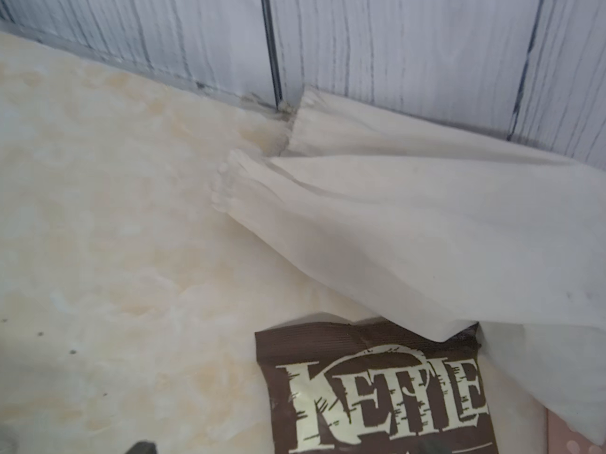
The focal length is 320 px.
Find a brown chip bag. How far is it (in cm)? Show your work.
Location: (370, 388)
Opposite edges: (274, 439), (487, 407)
Apparent size = sqrt((487 - 274)^2 + (439 - 407)^2) = 215 px
Actual size ≈ 14.8 cm
Depth = focal length * actual size / apparent size = 320 * 14.8 / 215 = 22.0 cm
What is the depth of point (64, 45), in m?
0.25
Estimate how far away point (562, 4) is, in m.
0.18
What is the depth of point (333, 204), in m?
0.20
